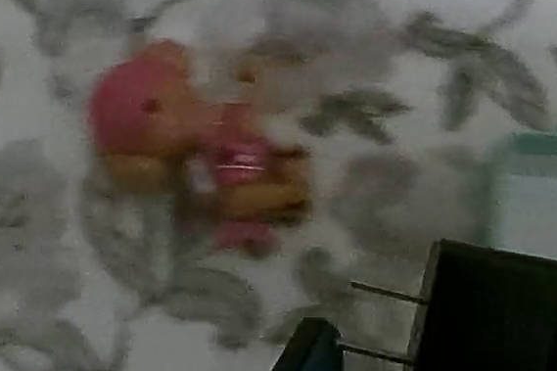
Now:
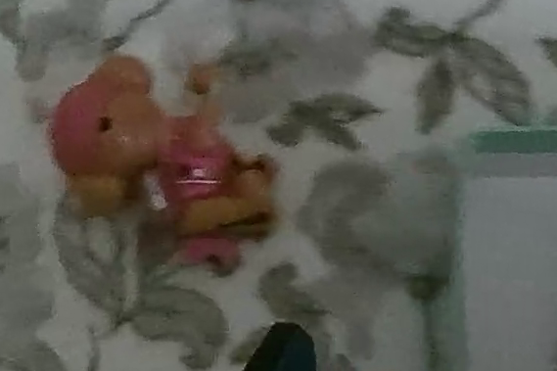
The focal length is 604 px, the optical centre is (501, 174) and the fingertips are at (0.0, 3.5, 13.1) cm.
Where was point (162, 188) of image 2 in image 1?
[208, 172]
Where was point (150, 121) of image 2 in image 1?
[195, 106]
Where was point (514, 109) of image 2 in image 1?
[531, 113]
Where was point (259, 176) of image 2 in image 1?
[300, 164]
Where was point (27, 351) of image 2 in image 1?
[49, 331]
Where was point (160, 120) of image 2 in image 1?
[204, 105]
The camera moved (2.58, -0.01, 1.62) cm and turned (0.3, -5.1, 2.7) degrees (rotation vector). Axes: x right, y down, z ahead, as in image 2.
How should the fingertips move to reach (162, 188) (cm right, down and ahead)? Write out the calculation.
In image 1: (208, 172)
Lens distortion: too large to triangulate
Estimated depth: about 15.4 cm
Right of the camera: about -9.8 cm
Down from the camera: about 0.4 cm
Offset = (right, down, depth) - fingertips = (-9.8, 0.4, 15.4) - (0.0, 3.5, 13.1) = (-9.8, -3.1, 2.3) cm
Would closing now pinch that exact spot? no
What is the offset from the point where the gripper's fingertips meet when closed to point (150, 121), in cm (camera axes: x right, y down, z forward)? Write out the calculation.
In image 1: (195, 106)
Lens distortion: too large to triangulate
Estimated depth: about 15.9 cm
Right of the camera: about -10.6 cm
Down from the camera: about -1.6 cm
Offset = (right, down, depth) - fingertips = (-10.6, -1.6, 15.9) - (0.0, 3.5, 13.1) = (-10.6, -5.1, 2.8) cm
Would closing now pinch that exact spot? no
